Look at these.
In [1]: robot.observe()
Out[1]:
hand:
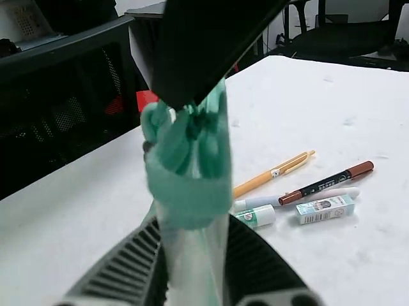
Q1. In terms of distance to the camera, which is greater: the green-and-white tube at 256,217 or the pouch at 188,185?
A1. green-and-white tube

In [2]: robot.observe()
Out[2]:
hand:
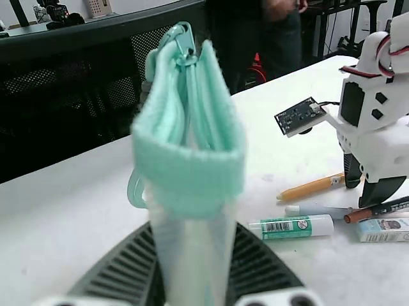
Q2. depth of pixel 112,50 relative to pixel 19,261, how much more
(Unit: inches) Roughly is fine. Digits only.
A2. 7

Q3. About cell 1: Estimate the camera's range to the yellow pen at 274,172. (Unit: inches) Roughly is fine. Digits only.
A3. 14

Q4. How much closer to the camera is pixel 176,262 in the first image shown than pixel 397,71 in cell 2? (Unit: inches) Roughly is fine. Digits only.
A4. 4

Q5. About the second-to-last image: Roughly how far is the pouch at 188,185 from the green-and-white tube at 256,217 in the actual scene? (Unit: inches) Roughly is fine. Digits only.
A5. 9

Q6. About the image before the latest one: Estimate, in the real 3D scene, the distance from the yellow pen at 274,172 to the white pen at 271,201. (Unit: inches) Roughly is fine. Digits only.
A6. 2

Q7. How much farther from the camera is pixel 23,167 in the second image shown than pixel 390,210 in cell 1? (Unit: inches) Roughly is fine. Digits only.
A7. 10

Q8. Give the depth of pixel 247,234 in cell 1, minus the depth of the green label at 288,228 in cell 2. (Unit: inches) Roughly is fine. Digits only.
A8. -6

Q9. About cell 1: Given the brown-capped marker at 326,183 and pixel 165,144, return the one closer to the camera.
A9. pixel 165,144

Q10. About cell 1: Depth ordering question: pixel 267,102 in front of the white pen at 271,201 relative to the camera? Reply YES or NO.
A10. NO

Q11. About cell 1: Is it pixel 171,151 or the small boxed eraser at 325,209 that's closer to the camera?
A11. pixel 171,151

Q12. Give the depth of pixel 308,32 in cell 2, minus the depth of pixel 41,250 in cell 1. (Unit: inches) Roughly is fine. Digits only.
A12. 70

